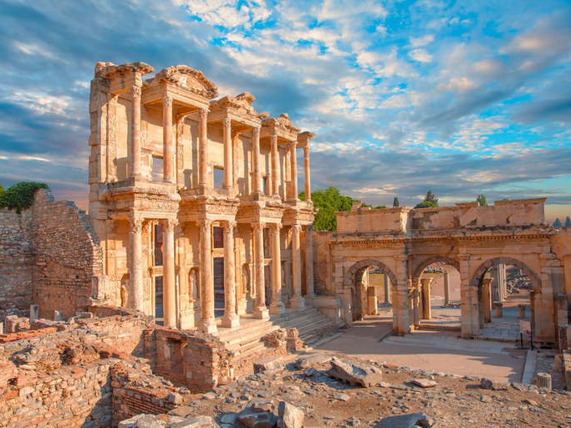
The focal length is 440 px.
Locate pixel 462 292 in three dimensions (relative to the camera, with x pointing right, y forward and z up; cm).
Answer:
(945, 2334, -421)

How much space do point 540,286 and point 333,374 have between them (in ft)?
52.1

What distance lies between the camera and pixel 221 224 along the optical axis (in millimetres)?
22941

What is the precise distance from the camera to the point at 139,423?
7815 mm

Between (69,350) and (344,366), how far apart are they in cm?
710

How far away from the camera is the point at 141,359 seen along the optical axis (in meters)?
12.4

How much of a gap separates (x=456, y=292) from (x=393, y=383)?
38817 mm

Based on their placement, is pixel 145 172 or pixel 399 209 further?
pixel 399 209

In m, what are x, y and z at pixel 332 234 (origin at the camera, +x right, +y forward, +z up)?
(3.00, 28.08, -1.31)

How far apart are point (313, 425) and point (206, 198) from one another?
1362 cm

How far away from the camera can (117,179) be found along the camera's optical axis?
1869cm

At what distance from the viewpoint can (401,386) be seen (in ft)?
33.2

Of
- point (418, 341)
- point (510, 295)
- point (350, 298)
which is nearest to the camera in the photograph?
point (418, 341)

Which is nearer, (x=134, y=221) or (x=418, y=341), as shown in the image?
(x=134, y=221)

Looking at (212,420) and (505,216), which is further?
(505,216)

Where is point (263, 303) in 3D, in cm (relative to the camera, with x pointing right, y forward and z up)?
(-116, 2336, -475)

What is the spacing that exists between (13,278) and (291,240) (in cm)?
1540

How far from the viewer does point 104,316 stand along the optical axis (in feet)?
51.2

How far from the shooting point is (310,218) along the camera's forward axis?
94.2 ft

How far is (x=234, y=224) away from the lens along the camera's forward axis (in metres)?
22.1

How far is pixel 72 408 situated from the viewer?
34.0ft

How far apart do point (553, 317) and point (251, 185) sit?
1754 centimetres

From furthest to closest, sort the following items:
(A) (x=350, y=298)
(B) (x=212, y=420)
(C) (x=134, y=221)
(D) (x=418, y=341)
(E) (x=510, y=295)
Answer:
(E) (x=510, y=295) → (A) (x=350, y=298) → (D) (x=418, y=341) → (C) (x=134, y=221) → (B) (x=212, y=420)
